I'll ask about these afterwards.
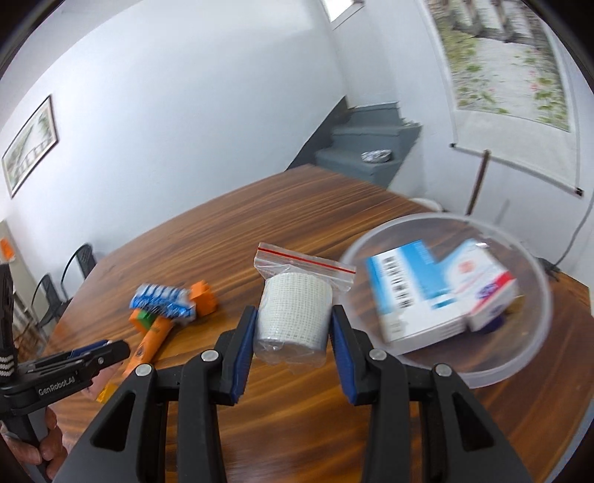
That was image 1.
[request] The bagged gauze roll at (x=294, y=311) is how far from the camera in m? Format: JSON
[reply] {"estimate_m": 0.10}
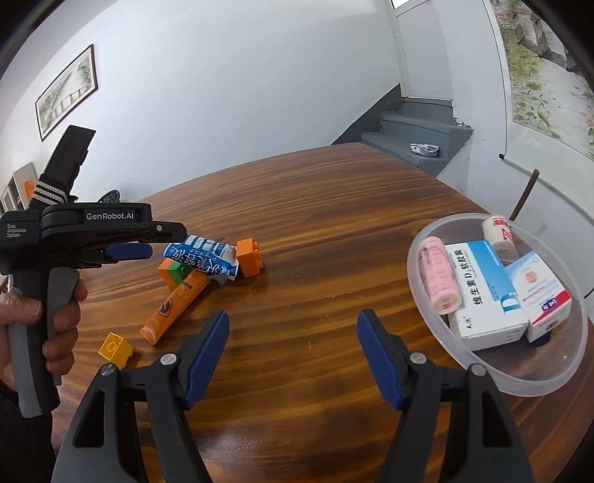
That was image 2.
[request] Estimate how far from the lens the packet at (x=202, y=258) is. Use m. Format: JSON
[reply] {"estimate_m": 0.24}
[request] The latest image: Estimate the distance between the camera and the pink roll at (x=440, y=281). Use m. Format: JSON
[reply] {"estimate_m": 0.14}
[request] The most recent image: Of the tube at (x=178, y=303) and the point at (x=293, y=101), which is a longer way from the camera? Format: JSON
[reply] {"estimate": "point at (x=293, y=101)"}
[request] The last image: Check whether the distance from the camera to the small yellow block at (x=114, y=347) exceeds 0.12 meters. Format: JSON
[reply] {"estimate": true}
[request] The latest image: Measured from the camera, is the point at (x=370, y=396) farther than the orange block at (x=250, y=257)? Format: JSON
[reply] {"estimate": false}
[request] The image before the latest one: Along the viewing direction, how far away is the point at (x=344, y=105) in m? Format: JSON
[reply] {"estimate_m": 1.77}
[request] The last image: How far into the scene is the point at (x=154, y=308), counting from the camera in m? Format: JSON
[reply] {"estimate_m": 0.24}
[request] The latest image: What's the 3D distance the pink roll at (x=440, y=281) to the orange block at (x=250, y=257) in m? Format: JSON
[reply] {"estimate_m": 0.19}
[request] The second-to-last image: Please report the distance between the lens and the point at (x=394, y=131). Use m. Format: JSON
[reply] {"estimate_m": 1.13}
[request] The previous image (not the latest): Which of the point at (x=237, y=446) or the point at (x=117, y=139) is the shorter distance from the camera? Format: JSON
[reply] {"estimate": "point at (x=237, y=446)"}
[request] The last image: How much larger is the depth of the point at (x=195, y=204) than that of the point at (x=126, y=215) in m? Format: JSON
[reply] {"estimate_m": 0.39}
